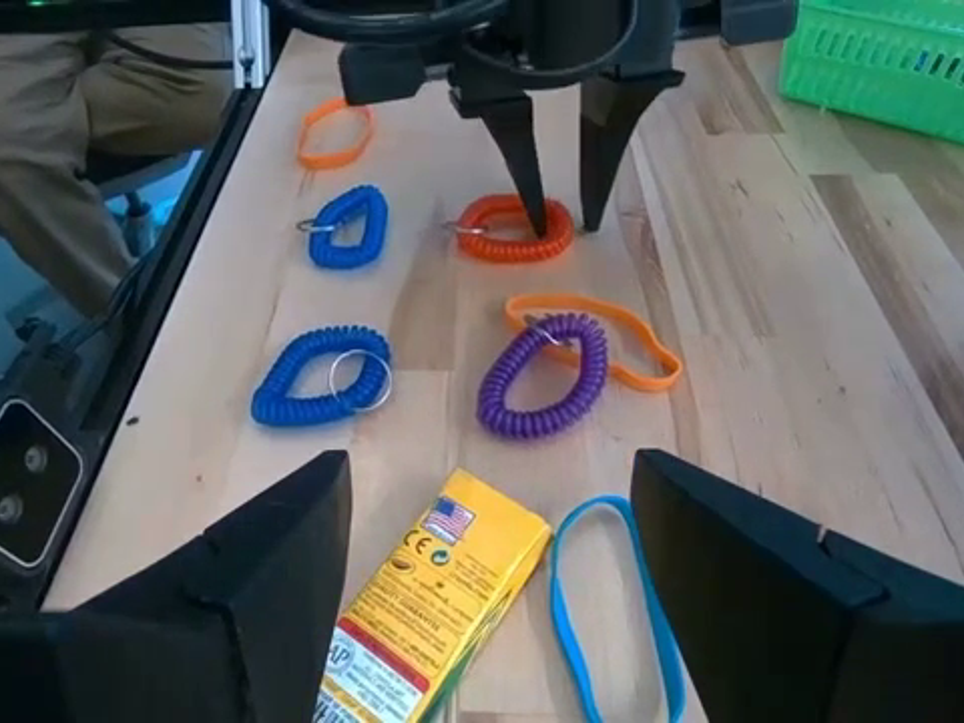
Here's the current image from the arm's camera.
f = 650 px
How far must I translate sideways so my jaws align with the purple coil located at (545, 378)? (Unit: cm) Right: 3.0 centimeters
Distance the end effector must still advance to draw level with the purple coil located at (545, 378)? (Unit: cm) 14.7 centimeters
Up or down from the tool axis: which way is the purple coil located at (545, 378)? Down
